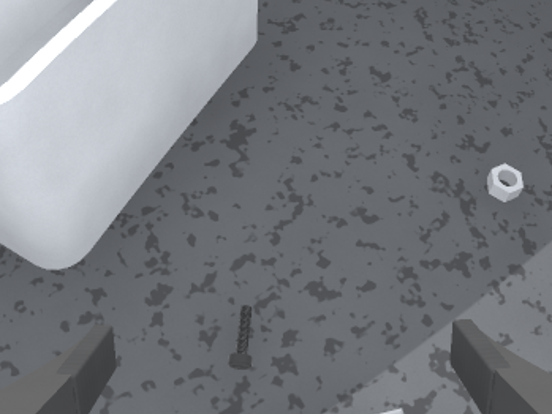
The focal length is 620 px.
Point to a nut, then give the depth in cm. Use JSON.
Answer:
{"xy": [508, 177], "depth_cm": 23.9}

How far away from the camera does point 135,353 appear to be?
196 millimetres

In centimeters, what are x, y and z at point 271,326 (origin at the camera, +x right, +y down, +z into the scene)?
(-0.1, 4.0, 20.4)

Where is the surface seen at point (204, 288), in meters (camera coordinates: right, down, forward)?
(-0.024, 0.028, 0.211)

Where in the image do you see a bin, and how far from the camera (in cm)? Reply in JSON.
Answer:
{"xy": [94, 76], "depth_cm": 17.4}

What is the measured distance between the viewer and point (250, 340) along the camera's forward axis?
0.201 m

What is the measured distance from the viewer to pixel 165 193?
23.2cm

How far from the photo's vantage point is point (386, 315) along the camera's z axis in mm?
207

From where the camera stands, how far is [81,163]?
0.188 m

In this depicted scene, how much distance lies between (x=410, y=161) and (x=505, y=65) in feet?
0.278

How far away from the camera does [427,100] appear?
0.870 ft

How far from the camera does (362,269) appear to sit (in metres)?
0.217

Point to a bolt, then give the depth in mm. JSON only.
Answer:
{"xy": [242, 342], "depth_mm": 195}

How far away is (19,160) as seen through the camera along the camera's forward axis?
16.2 centimetres
